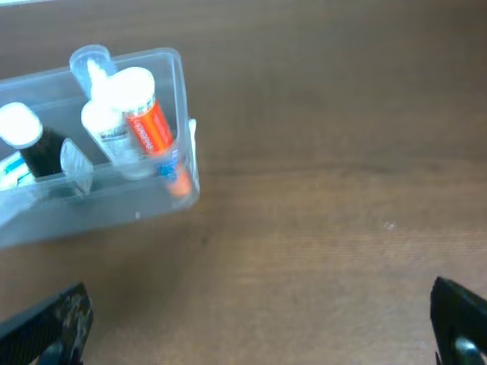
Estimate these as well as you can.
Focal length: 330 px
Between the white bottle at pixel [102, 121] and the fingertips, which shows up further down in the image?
The fingertips.
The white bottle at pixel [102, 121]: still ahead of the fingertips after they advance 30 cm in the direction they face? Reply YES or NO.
NO.
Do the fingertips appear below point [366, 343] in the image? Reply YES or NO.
NO.
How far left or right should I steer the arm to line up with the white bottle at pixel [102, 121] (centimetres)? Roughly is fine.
12 cm left.
